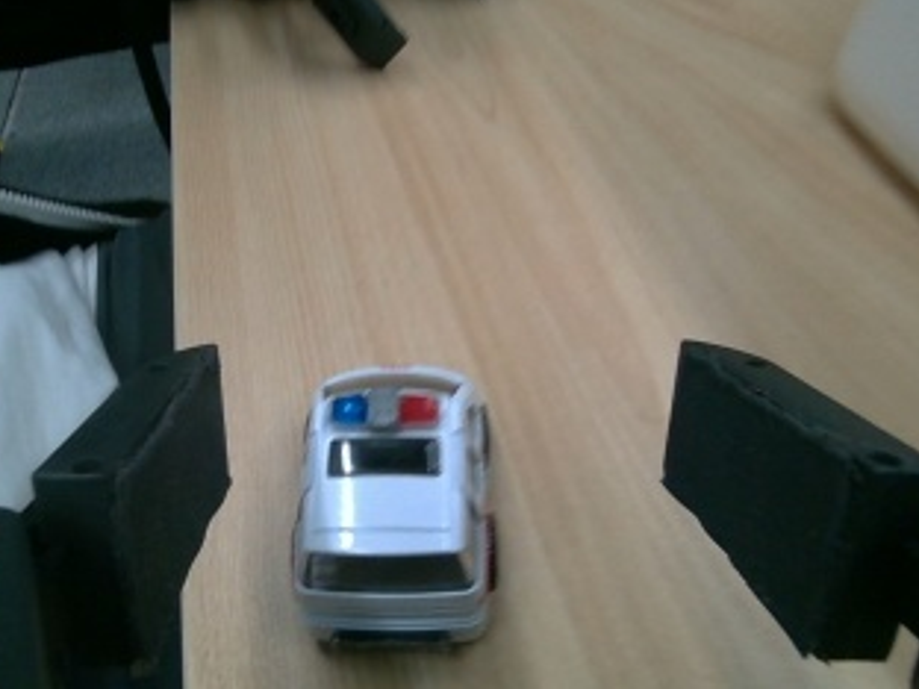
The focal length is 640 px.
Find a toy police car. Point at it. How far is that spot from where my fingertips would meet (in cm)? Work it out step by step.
Where the fingertips would meet: pixel (441, 373), depth ≈ 11.2 cm
Toy police car: pixel (396, 525), depth ≈ 11.0 cm
Ahead = object depth - fingertip depth = 11.0 - 11.2 = -0.2 cm
Right of the fingertips ≈ -0.8 cm
Down from the fingertips ≈ 2.6 cm
Straight-line distance = √(ahead² + right² + down²) = √((-0.2)² + (-0.8)² + 2.6²) = 2.7 cm
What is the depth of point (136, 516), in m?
0.07
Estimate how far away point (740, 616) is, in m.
0.13
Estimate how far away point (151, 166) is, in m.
1.30
